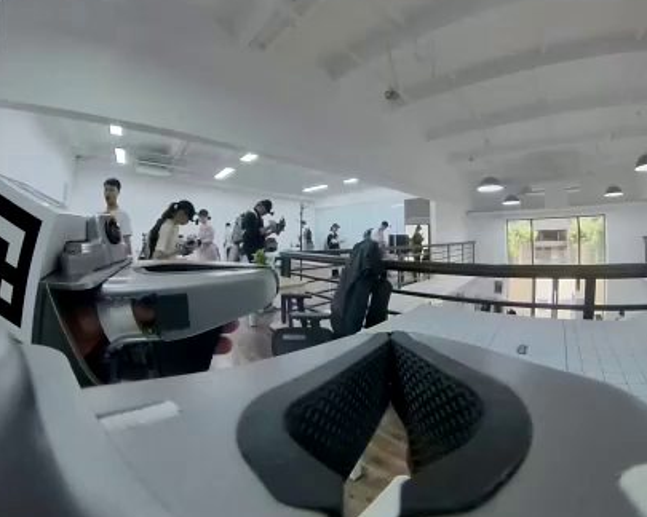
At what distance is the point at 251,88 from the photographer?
2.35m

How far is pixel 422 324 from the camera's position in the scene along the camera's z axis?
1118 mm

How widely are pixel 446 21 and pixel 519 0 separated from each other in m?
0.81

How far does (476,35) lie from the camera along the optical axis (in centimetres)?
161.7

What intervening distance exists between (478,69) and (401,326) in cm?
340.3

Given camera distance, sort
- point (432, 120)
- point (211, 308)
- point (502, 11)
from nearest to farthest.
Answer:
point (211, 308), point (502, 11), point (432, 120)

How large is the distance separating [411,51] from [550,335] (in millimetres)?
3233

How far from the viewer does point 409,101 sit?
10.166ft

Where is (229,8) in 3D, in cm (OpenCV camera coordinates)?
(-117.8, -240.9, 170.1)

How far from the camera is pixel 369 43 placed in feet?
6.93

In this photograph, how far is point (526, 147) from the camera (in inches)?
127.92

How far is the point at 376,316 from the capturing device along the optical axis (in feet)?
5.43

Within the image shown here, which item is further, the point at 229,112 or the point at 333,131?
the point at 333,131

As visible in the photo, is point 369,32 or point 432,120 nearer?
point 369,32

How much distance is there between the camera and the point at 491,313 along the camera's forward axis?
43.71 inches

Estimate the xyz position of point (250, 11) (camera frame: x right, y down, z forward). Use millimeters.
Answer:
(-951, -2394, 1734)

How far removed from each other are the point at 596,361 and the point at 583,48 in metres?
3.57

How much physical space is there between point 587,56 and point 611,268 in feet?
10.08

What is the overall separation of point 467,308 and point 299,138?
8.799 feet

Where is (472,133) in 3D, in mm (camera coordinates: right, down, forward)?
(2702, -2314, 3486)

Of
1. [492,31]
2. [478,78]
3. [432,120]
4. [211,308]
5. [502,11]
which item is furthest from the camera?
[432,120]

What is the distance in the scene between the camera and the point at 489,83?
227.3cm

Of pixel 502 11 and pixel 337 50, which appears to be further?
pixel 337 50
